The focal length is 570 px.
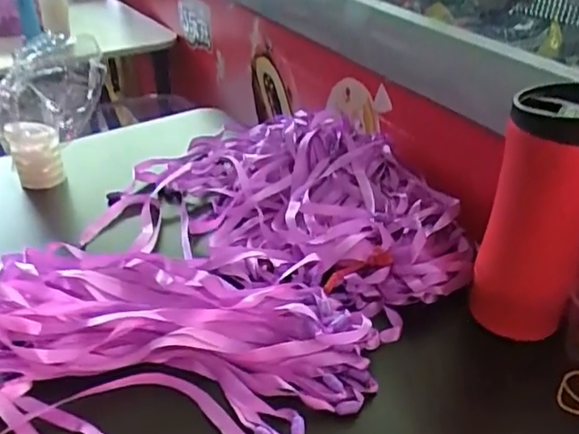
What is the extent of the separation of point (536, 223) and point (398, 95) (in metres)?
0.32

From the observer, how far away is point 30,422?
376 mm

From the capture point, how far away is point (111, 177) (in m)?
0.83

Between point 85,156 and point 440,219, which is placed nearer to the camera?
point 440,219

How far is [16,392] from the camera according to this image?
1.312ft

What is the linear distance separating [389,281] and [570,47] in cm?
110.4

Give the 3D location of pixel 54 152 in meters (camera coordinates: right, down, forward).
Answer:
(-0.259, -0.071, 0.642)

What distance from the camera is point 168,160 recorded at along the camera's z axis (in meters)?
0.68

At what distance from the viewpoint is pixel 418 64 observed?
0.73 meters

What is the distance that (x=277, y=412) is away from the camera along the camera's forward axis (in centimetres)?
38.6

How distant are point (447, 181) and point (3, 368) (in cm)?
50.5

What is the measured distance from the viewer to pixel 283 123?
65.3 cm

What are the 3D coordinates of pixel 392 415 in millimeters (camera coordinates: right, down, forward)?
(81, 157, 451)

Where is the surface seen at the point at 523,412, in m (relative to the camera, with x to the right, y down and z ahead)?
(0.206, 0.172, 0.497)

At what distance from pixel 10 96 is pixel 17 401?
318 mm

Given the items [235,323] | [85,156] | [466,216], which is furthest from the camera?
[85,156]

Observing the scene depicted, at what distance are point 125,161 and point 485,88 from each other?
520mm

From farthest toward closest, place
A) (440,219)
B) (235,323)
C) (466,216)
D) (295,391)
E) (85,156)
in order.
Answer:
1. (85,156)
2. (466,216)
3. (440,219)
4. (235,323)
5. (295,391)

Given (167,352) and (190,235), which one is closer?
(167,352)

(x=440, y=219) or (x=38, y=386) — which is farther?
(x=440, y=219)

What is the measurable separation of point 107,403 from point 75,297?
0.09m

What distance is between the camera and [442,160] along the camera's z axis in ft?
2.22

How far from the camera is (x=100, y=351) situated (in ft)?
1.38
